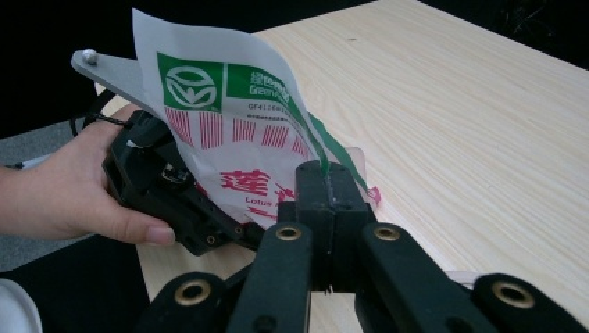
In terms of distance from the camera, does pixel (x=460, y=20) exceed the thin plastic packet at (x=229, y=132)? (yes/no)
Yes
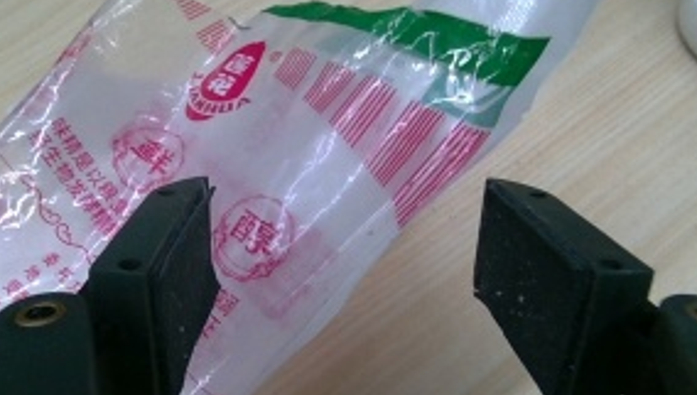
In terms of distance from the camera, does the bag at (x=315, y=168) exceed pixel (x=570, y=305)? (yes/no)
Yes
